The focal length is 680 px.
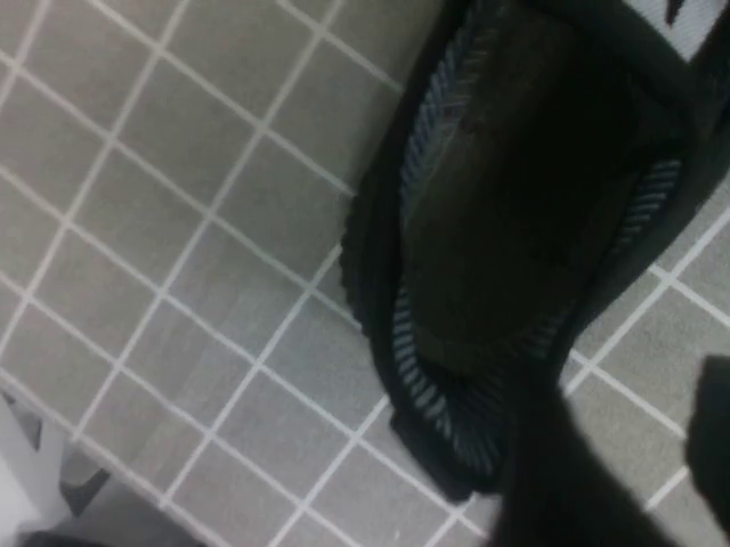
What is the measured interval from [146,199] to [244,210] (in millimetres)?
41

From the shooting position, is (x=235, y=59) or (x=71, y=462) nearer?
(x=235, y=59)

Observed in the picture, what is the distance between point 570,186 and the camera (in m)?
0.23

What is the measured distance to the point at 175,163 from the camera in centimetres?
26.2

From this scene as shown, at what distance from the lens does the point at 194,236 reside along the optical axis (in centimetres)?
26.7

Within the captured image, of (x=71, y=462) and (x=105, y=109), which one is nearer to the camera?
(x=105, y=109)

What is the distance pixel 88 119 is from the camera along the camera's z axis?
0.27 meters

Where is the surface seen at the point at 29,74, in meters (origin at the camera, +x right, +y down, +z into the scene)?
(-0.127, -0.081, 0.269)

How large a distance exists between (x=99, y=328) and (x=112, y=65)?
0.345ft

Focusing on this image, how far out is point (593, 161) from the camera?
0.22 metres

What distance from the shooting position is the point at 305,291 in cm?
26.0

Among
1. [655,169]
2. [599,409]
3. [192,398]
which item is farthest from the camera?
[192,398]

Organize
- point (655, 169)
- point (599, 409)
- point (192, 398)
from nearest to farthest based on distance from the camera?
point (655, 169), point (599, 409), point (192, 398)

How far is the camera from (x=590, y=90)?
0.22m

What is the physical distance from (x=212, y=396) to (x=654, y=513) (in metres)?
0.17

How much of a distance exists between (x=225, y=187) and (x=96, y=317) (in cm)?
8.1

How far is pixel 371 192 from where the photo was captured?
0.24m

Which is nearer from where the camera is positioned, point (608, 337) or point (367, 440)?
point (608, 337)

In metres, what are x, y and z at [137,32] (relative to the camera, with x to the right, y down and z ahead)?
(-0.080, -0.092, 0.255)

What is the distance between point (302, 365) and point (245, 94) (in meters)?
0.10

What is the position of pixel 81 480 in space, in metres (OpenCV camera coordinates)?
(-0.121, 0.088, 0.305)

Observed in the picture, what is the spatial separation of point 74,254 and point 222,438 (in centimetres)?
9.6

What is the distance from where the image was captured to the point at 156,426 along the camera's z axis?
29.0cm
